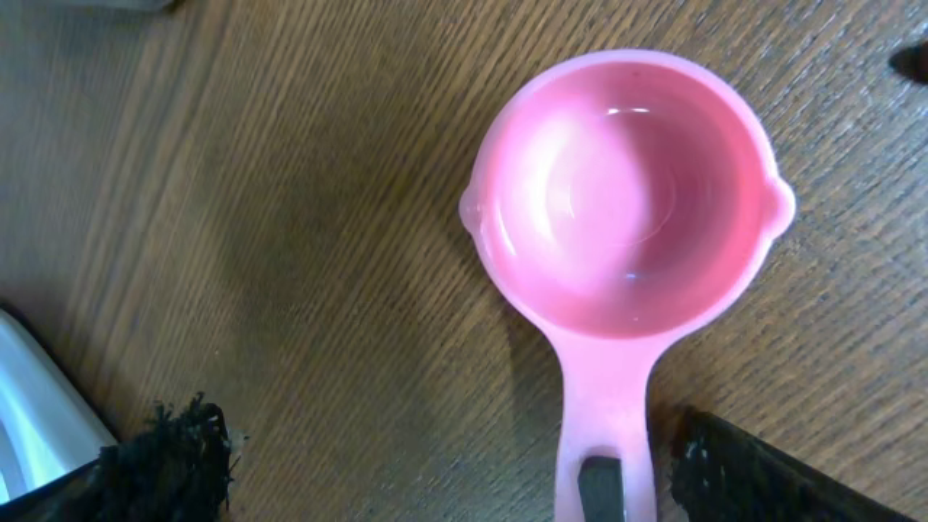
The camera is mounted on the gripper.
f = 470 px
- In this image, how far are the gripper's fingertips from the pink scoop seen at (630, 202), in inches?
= 2.2
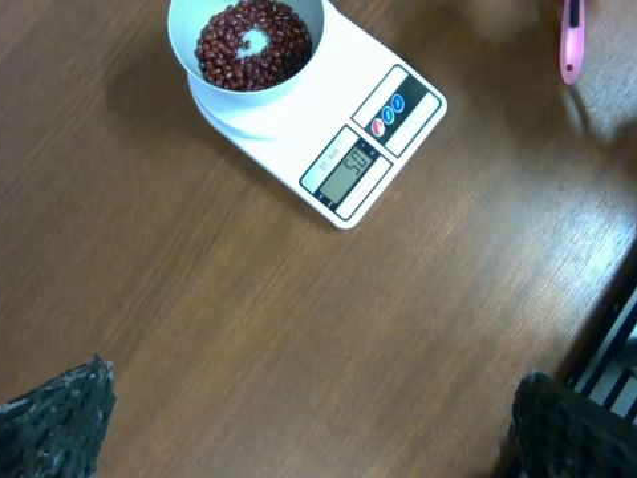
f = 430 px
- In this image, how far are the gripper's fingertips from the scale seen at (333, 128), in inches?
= 12.3
